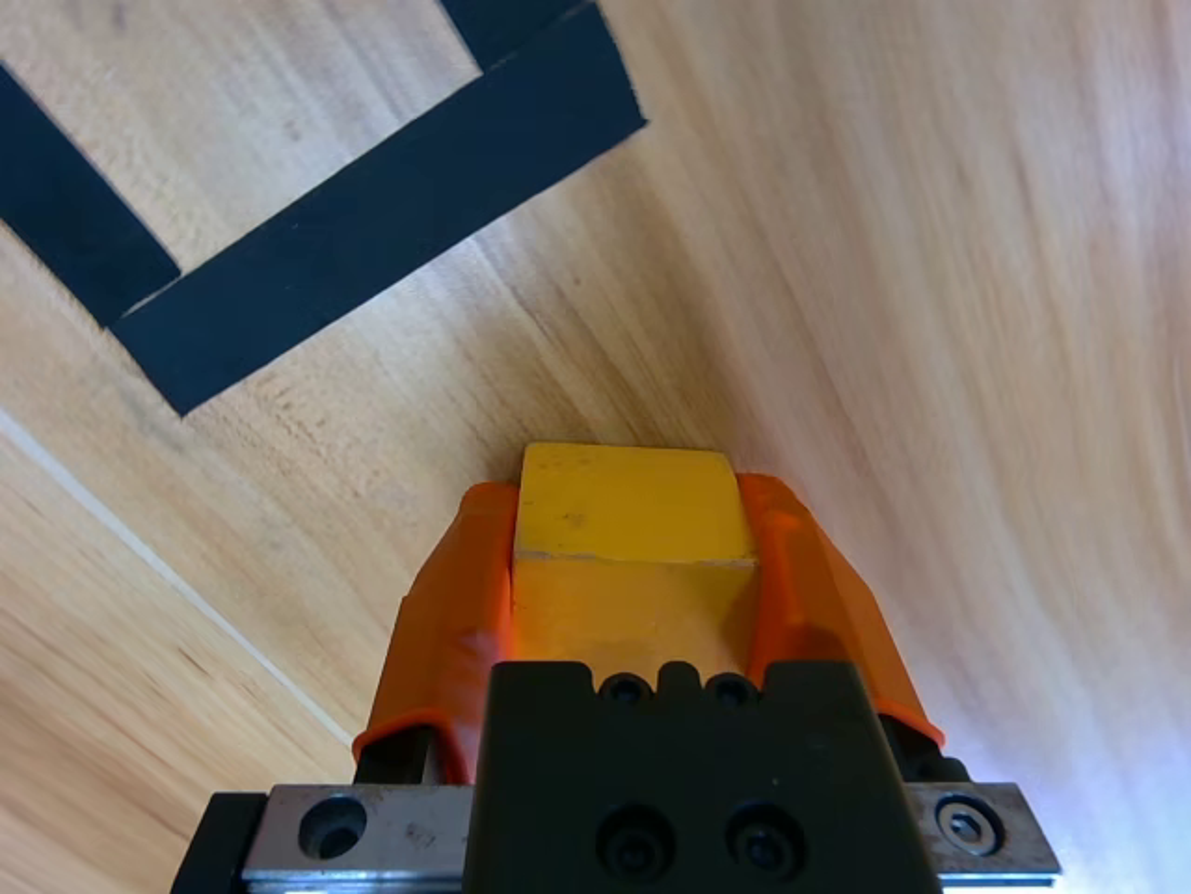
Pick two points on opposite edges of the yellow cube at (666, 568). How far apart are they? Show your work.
Actual span ≈ 4.0 cm
Endpoints: (513, 560), (757, 573)
Apparent span = √((757 - 513)² + (573 - 560)²) = 244 px
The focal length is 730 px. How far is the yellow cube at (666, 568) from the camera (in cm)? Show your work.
Distance = focal length × actual span / apparent span = 730 × 4.0 / 244 = 12.0 cm
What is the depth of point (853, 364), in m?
0.140
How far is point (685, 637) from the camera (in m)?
0.125
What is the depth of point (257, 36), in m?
0.111
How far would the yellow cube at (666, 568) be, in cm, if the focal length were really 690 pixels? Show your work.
Distance = focal length × actual span / apparent span = 690 × 4.0 / 244 = 11.3 cm
